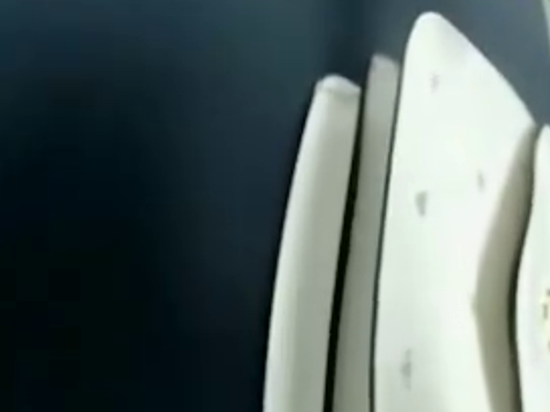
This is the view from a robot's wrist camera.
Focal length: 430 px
Subtracting the depth of the bag located at (445, 303) from that of the point at (532, 152) gives 5.3 centimetres.
The camera sees the point at (320, 61) at a depth of 19.7 centimetres.
Measured from the camera, the farther of the point at (522, 43) and the point at (195, 408) is the point at (522, 43).
In this image, the depth of the point at (65, 396) is roughly 11.2 centimetres.
From the lens, the point at (94, 384) is about 11.7 centimetres away.
The distance between the lens and the point at (284, 140) is 17.5 centimetres.
